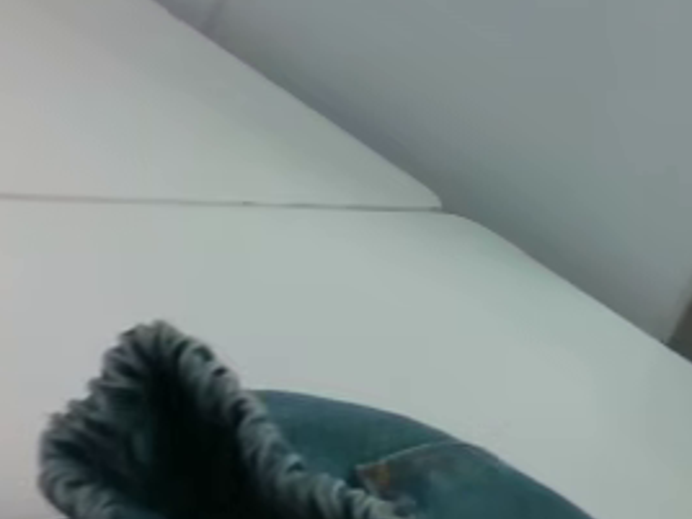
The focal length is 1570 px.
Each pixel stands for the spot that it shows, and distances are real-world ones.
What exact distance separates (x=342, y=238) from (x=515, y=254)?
167 mm

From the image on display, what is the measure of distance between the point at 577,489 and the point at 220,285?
6.50 inches

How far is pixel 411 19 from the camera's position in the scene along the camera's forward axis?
39.28 inches

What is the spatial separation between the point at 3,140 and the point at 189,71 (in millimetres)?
282

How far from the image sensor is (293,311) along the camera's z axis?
2.149 feet

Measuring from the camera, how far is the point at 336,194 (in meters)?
0.849

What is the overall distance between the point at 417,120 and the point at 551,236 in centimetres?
11.7

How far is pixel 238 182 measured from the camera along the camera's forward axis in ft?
2.589

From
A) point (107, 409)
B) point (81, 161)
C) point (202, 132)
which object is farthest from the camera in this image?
point (202, 132)

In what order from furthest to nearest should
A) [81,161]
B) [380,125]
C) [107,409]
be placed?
[380,125] > [81,161] > [107,409]

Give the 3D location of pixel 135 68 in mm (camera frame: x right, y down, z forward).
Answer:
(-118, -108, 899)

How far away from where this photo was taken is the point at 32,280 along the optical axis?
56.5 cm

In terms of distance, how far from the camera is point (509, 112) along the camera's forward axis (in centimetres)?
96.6

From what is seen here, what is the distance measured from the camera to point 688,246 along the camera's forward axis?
91.7cm

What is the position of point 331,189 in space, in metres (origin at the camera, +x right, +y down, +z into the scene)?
(-0.008, -0.038, 0.854)

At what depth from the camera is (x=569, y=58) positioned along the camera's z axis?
37.24 inches

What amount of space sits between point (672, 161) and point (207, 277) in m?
0.375

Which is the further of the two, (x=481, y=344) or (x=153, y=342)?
(x=481, y=344)

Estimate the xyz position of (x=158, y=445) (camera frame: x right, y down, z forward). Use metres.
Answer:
(-0.040, 0.041, 0.349)

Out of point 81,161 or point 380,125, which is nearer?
point 81,161

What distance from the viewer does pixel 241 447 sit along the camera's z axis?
33.9 centimetres

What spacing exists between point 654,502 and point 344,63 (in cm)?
45.8
